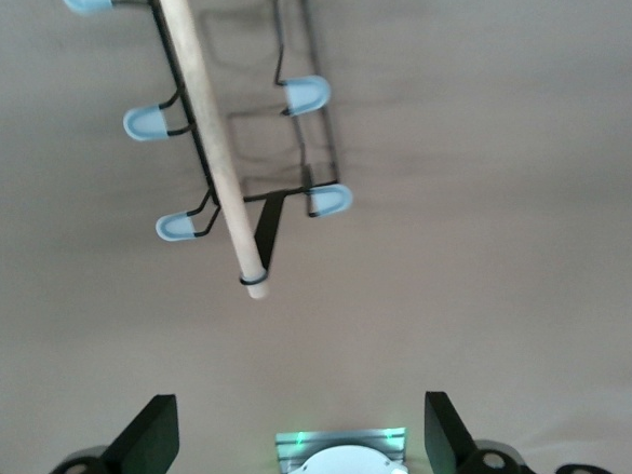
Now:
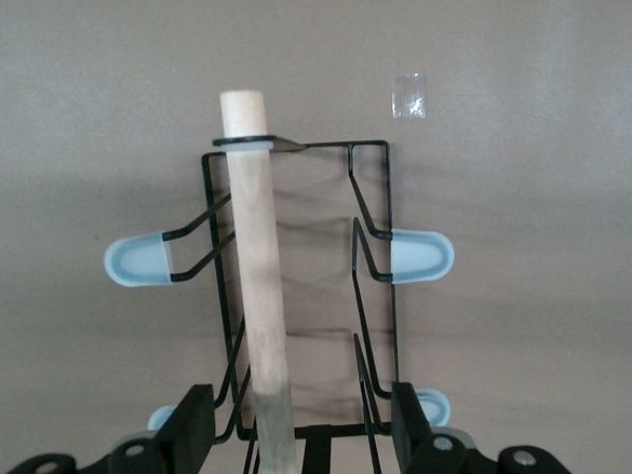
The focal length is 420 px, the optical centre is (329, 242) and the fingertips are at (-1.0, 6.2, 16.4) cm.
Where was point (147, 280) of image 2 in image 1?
[94, 5]
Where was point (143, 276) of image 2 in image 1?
[90, 2]
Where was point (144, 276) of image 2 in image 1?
[91, 2]
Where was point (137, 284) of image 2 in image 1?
[87, 11]
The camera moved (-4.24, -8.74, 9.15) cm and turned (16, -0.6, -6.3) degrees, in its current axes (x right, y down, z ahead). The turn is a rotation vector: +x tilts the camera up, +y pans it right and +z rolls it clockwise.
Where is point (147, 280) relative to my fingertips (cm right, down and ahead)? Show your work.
Match in image 1: (94, 5)
Lens distortion: small
Corrected for the turn = (94, 5) rotated by (-16, 0.6, 6.3) degrees = (144, 122)
Disparity in y = 122 − 280 = -158 px
Pixels from centre = 122 − 242 = -120 px
Depth = (focal length × move down − pixels from centre × move ahead) ÷ disparity = (420 × (-8.74) − (-120) × 9.15) ÷ (-158) = (-3670.8 − (-1098)) ÷ (-158) = -2572.8 ÷ (-158) = 16.3 cm
Right of the camera = (x − centre x) × depth ÷ focal length = (147 − 329) × 16.3 ÷ 420 = -7.1 cm
Down from the camera = (y − centre y) × depth ÷ focal length = (280 − 242) × 16.3 ÷ 420 = 1.5 cm
Offset = (right, down, depth) − fingertips = (-7.1, 1.5, 16.3) − (-1.0, 6.2, 16.4) = (-6.1, -4.7, -0.1) cm
Between the fingers? no
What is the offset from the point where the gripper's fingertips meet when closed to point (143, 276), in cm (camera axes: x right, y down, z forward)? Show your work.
Match in image 1: (90, 2)
Lens distortion: small
Corrected for the turn = (90, 2) rotated by (-16, 0.6, 6.3) degrees = (141, 119)
Disparity in y = 119 − 276 = -157 px
Pixels from centre = 119 − 242 = -123 px
Depth = (focal length × move down − pixels from centre × move ahead) ÷ disparity = (420 × (-8.74) − (-123) × 9.15) ÷ (-157) = (-3670.8 − (-1125.45)) ÷ (-157) = -2545.35 ÷ (-157) = 16.2 cm
Right of the camera = (x − centre x) × depth ÷ focal length = (143 − 329) × 16.2 ÷ 420 = -7.2 cm
Down from the camera = (y − centre y) × depth ÷ focal length = (276 − 242) × 16.2 ÷ 420 = 1.3 cm
Offset = (right, down, depth) − fingertips = (-7.2, 1.3, 16.2) − (-1.0, 6.2, 16.4) = (-6.2, -4.9, -0.2) cm
Between the fingers? no
